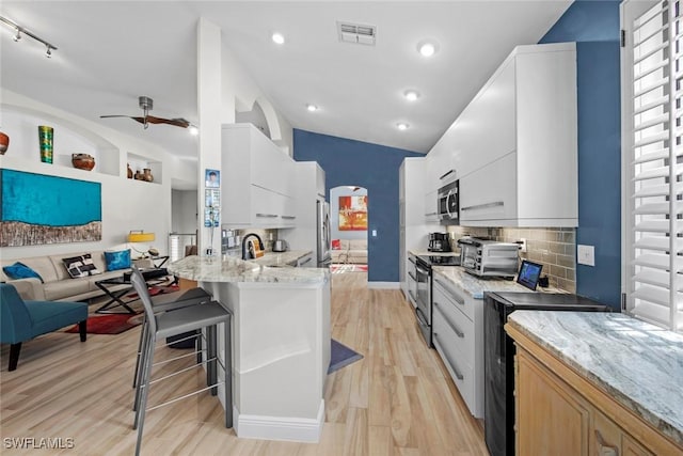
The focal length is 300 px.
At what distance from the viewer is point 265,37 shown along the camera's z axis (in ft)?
9.60

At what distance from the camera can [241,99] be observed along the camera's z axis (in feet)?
11.6

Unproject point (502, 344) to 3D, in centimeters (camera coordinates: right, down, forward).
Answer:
(80, 58, 149)

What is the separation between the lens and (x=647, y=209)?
4.00 feet

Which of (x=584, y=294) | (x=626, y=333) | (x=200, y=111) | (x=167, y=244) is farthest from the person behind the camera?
(x=167, y=244)

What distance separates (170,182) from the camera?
7039 millimetres

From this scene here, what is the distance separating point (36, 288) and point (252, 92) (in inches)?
144

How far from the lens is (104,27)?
2.76m

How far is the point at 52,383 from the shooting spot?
238cm

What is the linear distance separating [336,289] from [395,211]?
1950mm

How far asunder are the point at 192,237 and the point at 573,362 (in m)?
9.64

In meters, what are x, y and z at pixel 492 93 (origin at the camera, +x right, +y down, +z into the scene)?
(1.04, -0.92, 2.05)

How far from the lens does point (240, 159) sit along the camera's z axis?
2.80 meters

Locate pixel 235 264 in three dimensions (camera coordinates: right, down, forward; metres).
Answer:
(-0.73, 0.25, 2.06)

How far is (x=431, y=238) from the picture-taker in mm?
4613

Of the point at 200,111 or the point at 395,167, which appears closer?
the point at 200,111

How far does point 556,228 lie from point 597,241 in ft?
1.23

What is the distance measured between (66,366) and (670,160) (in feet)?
14.0

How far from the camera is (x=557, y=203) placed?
5.79 ft

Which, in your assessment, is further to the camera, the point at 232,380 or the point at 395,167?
the point at 395,167

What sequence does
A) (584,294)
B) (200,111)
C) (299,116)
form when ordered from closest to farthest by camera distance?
(584,294)
(200,111)
(299,116)

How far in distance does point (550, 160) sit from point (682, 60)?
26.2 inches
